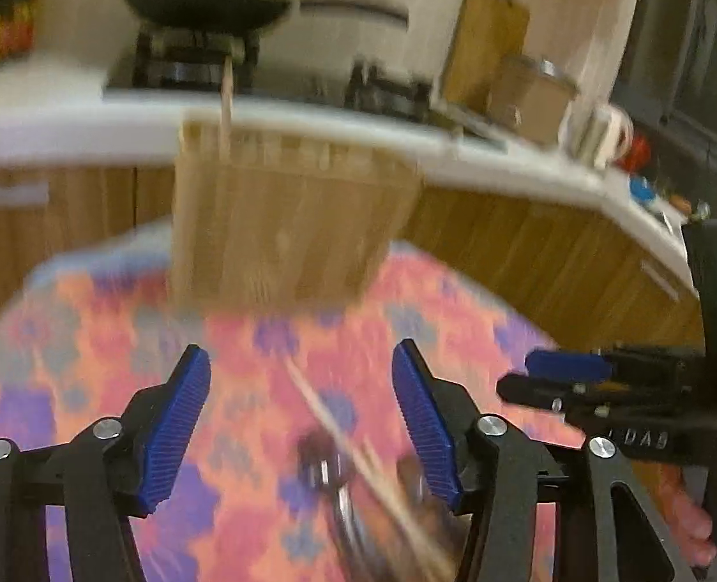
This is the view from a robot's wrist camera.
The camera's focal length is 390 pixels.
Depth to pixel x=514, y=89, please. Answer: Approximately 939 millimetres.
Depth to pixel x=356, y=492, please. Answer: Approximately 235 millimetres.
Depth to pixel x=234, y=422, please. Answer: Approximately 244 millimetres.
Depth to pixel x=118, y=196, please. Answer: Approximately 374 millimetres.
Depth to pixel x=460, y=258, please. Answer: Approximately 766 millimetres.
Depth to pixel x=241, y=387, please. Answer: Approximately 267 millimetres.
